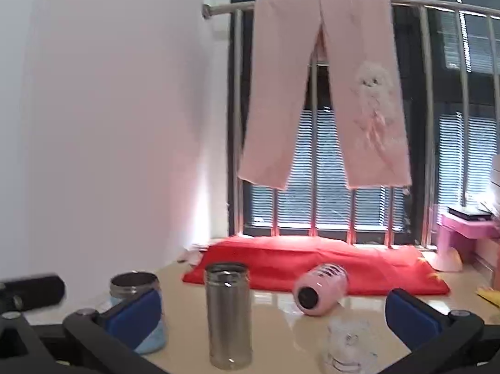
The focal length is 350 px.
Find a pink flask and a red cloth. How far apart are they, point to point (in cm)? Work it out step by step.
Pink flask: pixel (318, 290), depth ≈ 61.1 cm
Red cloth: pixel (277, 260), depth ≈ 90.5 cm
Difference in the image plane ≈ 7.3 cm
Depth difference = 90.5 − 61.1 = 29.4 cm
Distance = √(difference in the image plane² + depth difference²) = √(7.3² + 29.4²) = 30.3 cm
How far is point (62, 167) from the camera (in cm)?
55.4
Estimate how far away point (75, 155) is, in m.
0.588
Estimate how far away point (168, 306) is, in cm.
66.8
